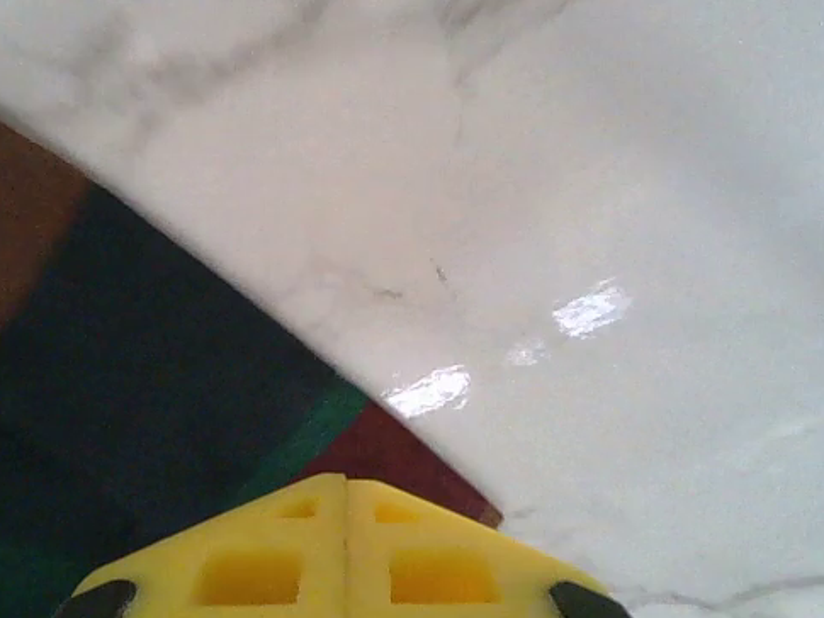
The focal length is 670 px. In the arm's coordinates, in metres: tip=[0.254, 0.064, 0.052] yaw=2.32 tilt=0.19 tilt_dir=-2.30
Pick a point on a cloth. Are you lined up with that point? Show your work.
Cloth: pixel (4, 406)
Spot straight below the gripper: (350, 382)
Offset right in the image ≈ -0.071 m
Offset up in the image ≈ -0.005 m
Image right, in the arm's axes = (cos(yaw), sin(yaw)) = (cos(2.32), sin(2.32)) = (-0.681, 0.732)
Image up, in the arm's axes = (-sin(yaw), cos(yaw)) = (-0.732, -0.681)
Move = offset right × image right + offset up × image up = -0.071 × (-0.681, 0.732) + (-0.005) × (-0.732, -0.681) = (0.052, -0.049) m
New position = tip + move = (0.254, 0.064) + (0.052, -0.049) = (0.306, 0.015) m
Length of the move = √(0.052² + (-0.049)²) = 0.071 m
Lined up (within 0.02 m)? 0.071 ≥ 0.02, so no
